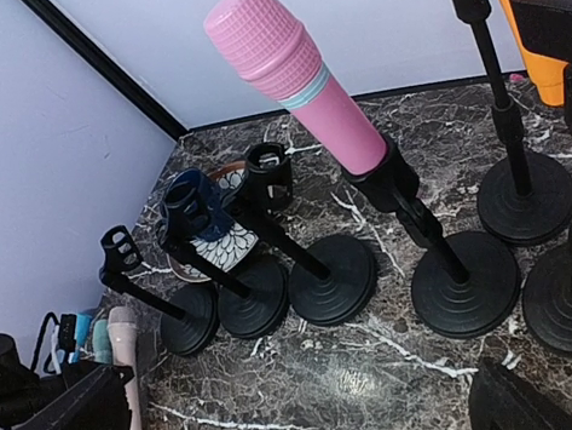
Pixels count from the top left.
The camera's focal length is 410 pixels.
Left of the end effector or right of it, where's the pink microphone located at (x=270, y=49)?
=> left
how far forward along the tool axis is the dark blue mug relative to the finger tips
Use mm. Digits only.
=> 294
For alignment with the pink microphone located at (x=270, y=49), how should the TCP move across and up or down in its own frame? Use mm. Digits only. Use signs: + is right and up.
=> (-15, 61)
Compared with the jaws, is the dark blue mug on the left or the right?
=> left
